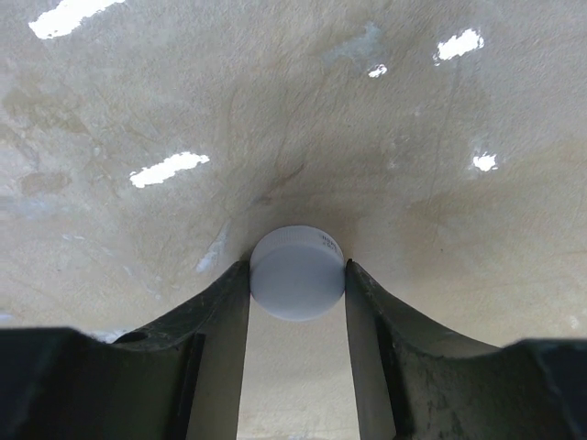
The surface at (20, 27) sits 4.2 inches from the camera.
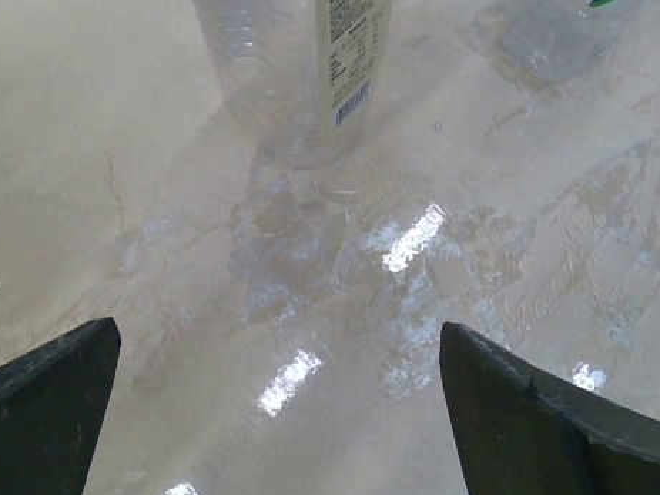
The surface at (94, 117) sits 13.6 inches from the camera.
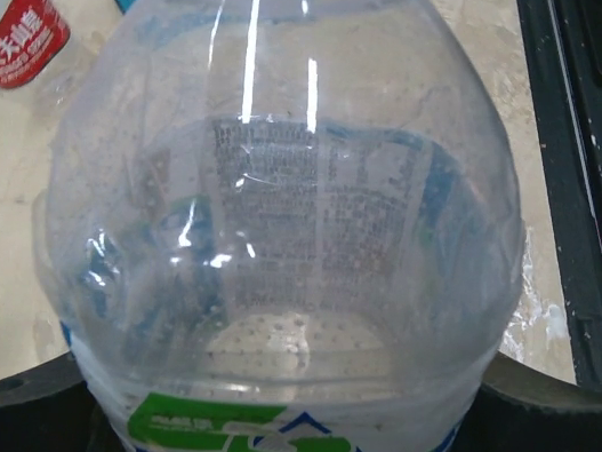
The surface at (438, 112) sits 12.7 inches from the camera.
